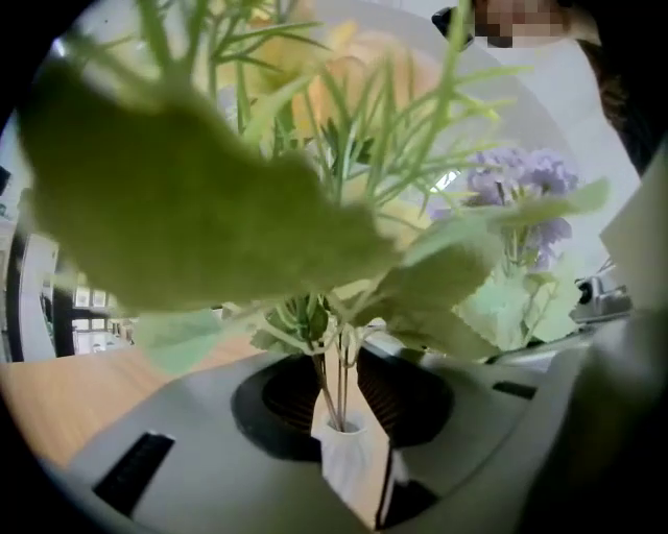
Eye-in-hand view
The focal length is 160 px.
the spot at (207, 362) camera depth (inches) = 10.7
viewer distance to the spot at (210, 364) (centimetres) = 26.7
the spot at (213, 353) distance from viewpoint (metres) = 0.318
